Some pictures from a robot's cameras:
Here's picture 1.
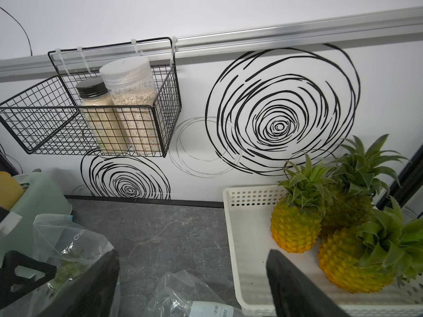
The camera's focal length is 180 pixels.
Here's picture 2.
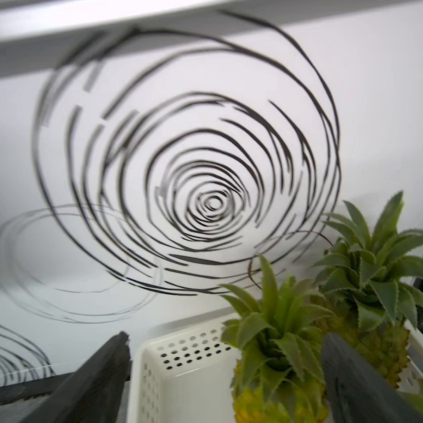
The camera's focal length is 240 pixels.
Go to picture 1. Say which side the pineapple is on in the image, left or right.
Right
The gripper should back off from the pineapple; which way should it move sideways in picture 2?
Left
